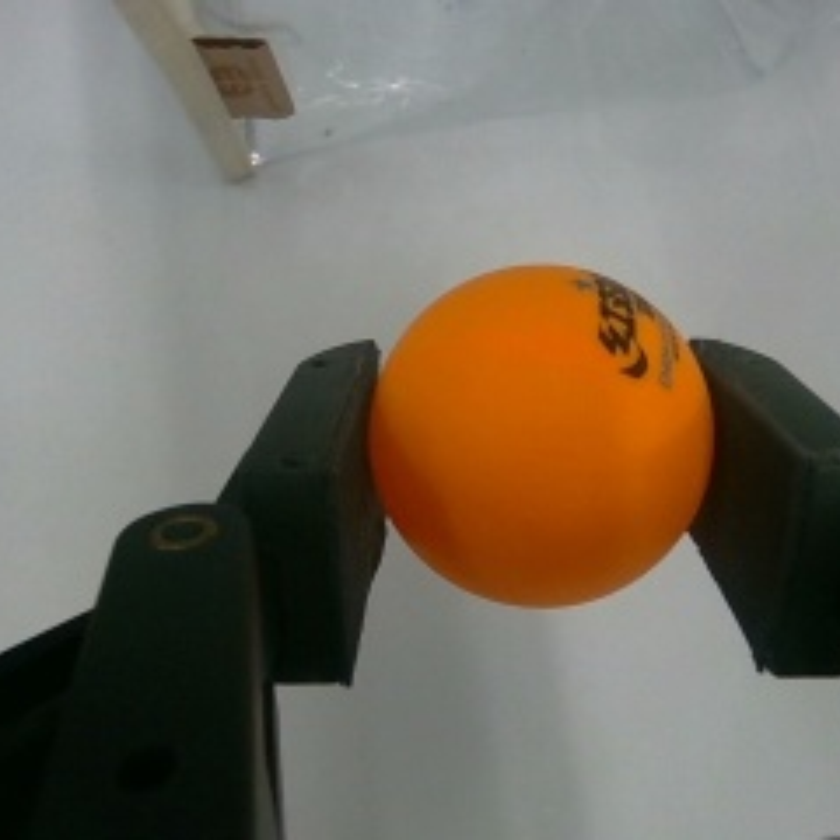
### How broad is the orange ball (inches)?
1.6

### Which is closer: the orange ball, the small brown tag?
orange ball

